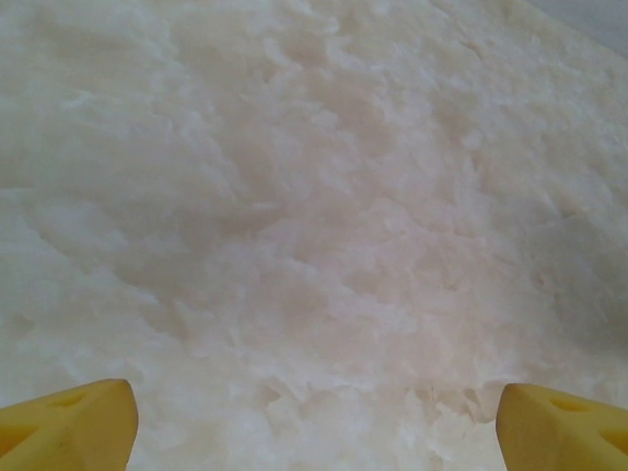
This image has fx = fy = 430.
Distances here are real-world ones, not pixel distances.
How far does the point at <285, 461> sit from the point at <220, 126>?
=> It comes to 19.5 centimeters.
Depth of the point at <137, 39> from the viewer?
=> Its depth is about 26.9 centimeters.
the depth at the point at <609, 393>?
=> That's 31.7 centimeters.
Please report the distance between the lens and the point at <223, 313>.
=> The point at <223, 313> sits about 23.0 centimeters away.
i need the depth for the point at <19, 371>
=> Roughly 18.6 centimeters from the viewpoint.
Depth to the point at <285, 461>, please.
=> Maybe 21.5 centimeters.
